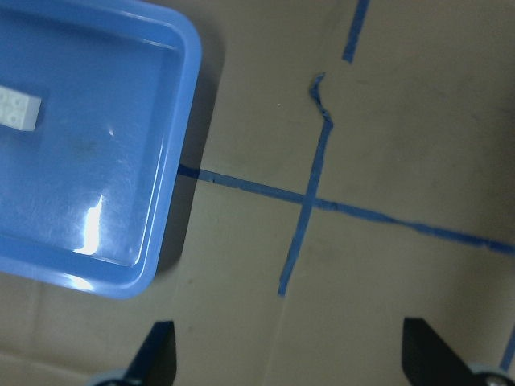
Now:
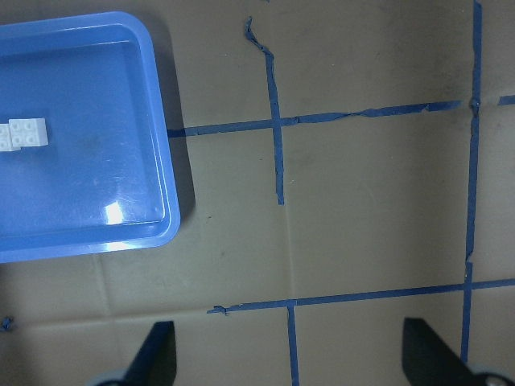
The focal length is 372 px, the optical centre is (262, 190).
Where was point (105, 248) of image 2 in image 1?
[50, 278]
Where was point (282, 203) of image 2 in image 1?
[282, 294]
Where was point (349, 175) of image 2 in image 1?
[372, 291]
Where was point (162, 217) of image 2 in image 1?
[133, 262]
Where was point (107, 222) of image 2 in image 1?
[66, 245]
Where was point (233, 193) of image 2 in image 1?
[229, 263]
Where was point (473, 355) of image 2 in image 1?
out of view
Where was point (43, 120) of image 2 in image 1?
[38, 101]
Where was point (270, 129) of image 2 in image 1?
[299, 206]
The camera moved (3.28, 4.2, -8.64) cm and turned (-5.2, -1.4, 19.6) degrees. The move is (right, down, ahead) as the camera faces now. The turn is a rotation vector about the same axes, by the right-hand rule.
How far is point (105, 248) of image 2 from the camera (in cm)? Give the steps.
Same point in image 1: (50, 278)
Lens distortion: small
Without the rotation = (50, 278) rotated by (5.2, 1.4, -19.6) degrees = (101, 304)
Parallax in y = 304 − 248 = 56 px
Pixels from centre = 304 − 190 = 114 px
Depth = (focal length × move down − pixels from centre × move ahead) / parallax = (372 × 4.2 − 114 × (-8.64)) / 56 = (1562.4 − (-984.96)) / 56 = 2547.36 / 56 = 45.5 cm
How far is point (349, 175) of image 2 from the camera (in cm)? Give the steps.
Same point in image 1: (372, 291)
Lens distortion: small
Without the rotation = (372, 291) rotated by (5.2, 1.4, -19.6) degrees = (402, 213)
Parallax in x = 402 − 349 = 53 px
Pixels from centre = 402 − 262 = 140 px
Depth = (focal length × move right − pixels from centre × move ahead) / parallax = (372 × 3.28 − 140 × (-8.64)) / 53 = (1220.16 − (-1209.6)) / 53 = 2429.76 / 53 = 45.8 cm
